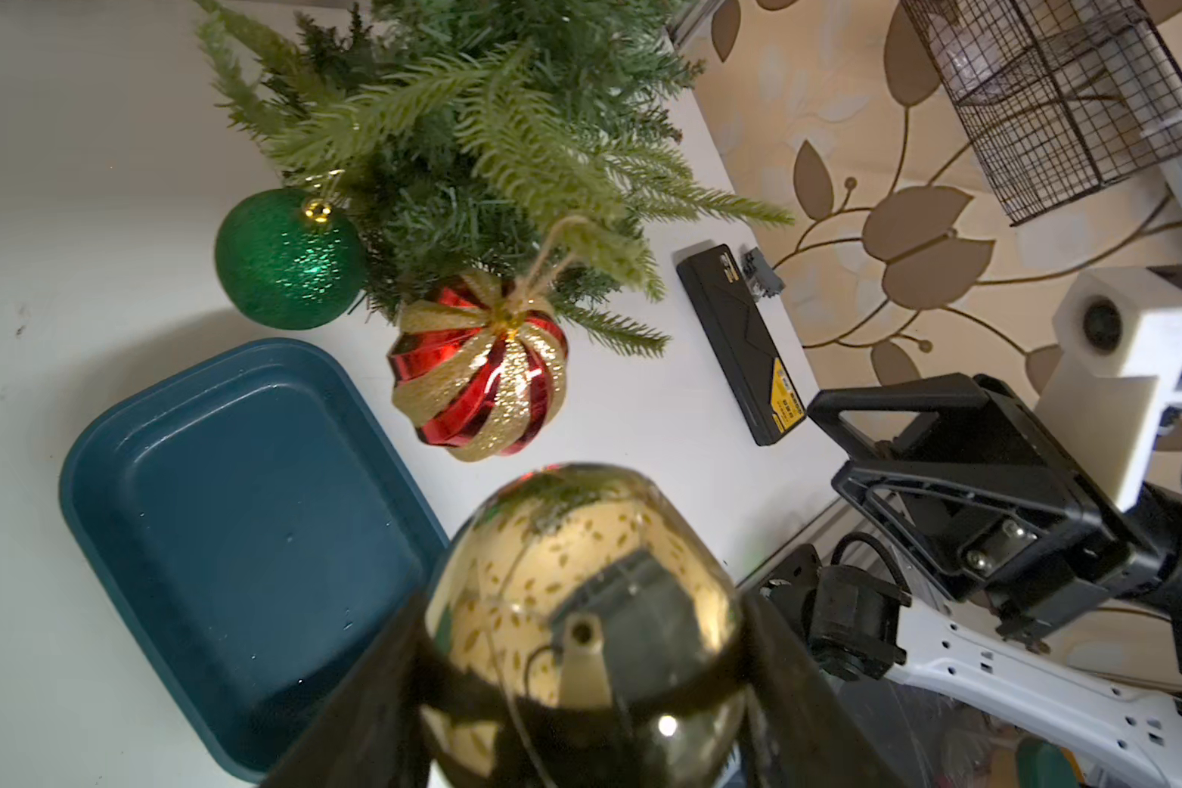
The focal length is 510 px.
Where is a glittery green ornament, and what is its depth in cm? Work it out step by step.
Pixel: (289, 247)
Opposite edges: (261, 323), (316, 200)
Size in the image = √((316 − 261)² + (323 − 200)²) = 135 px
True size ≈ 5.4 cm
Depth = focal length × true size / size in the image = 510 × 5.4 / 135 = 20.4 cm
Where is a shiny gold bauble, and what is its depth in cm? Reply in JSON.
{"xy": [581, 606], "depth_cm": 7.0}
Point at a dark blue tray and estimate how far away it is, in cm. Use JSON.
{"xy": [259, 531], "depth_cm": 37.7}
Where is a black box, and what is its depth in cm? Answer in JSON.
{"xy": [722, 301], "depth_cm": 66.1}
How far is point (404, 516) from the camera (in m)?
0.42
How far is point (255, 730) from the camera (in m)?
0.34
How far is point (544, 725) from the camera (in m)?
0.07
